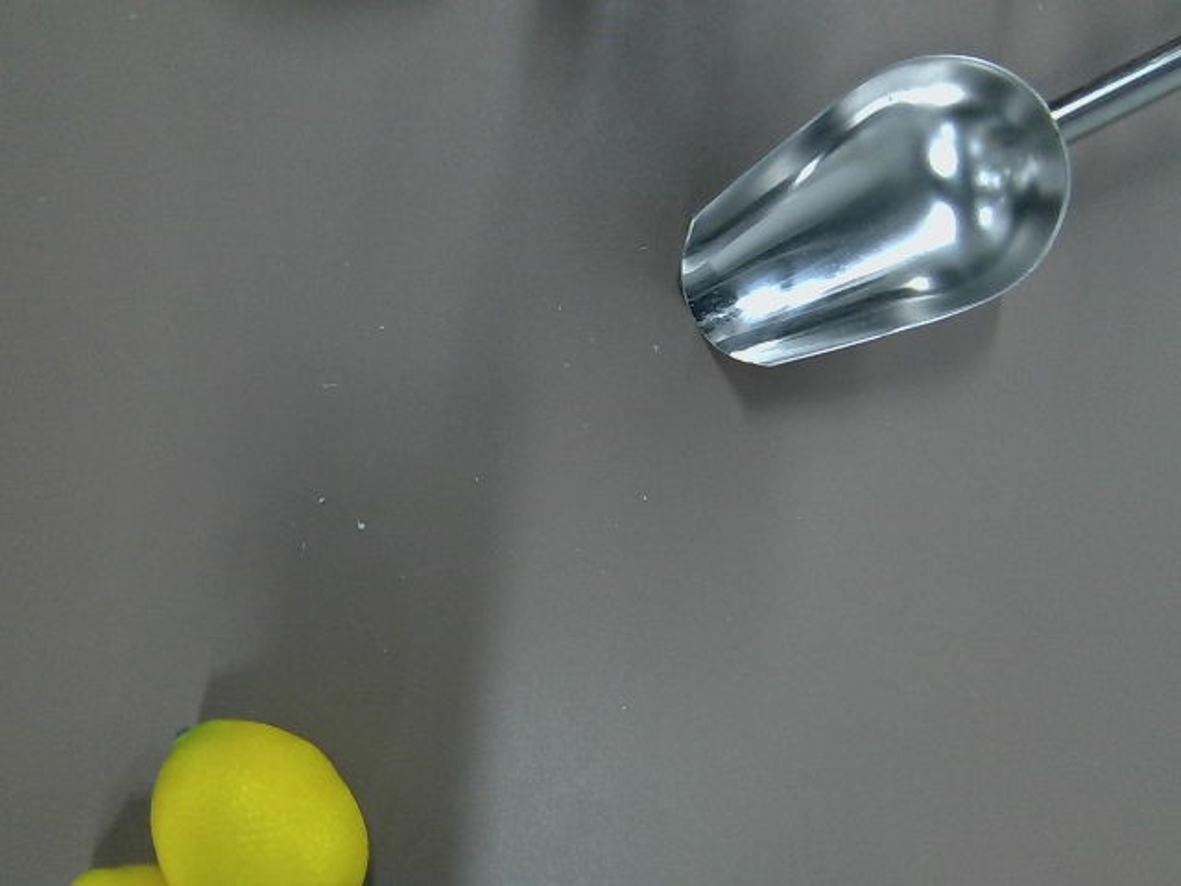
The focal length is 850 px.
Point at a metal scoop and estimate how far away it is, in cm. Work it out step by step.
Pixel: (875, 205)
Edges: (894, 67), (982, 302)
Apparent span = sqrt((982 - 894)^2 + (302 - 67)^2) = 251 px
Real span: about 9.8 cm
Distance = focal length * real span / apparent span = 850 * 9.8 / 251 = 33.2 cm
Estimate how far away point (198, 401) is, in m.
0.357
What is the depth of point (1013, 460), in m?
0.362
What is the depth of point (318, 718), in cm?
35.3
